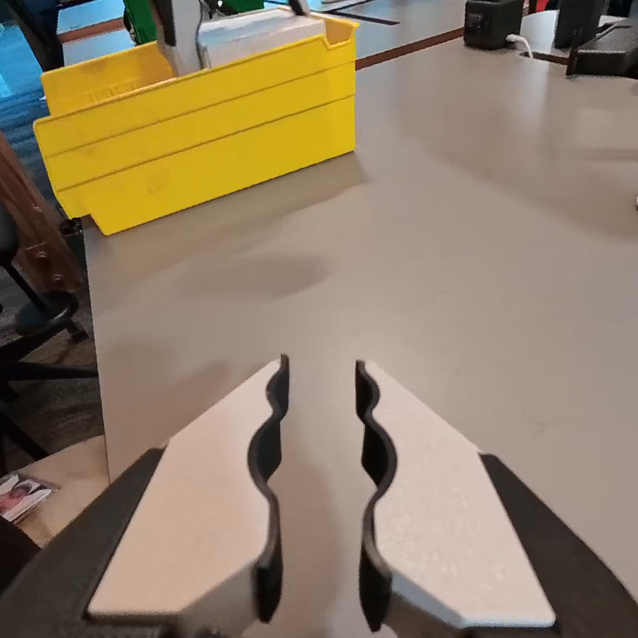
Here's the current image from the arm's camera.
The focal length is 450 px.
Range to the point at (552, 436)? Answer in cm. about 19.7 centimeters
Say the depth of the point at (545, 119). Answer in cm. about 48.0 centimeters
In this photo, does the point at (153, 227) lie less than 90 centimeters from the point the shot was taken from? yes
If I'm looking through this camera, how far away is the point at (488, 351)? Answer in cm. about 24.7 centimeters
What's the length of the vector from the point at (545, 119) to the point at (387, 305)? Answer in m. about 0.315 meters
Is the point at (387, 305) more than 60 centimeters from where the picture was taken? no
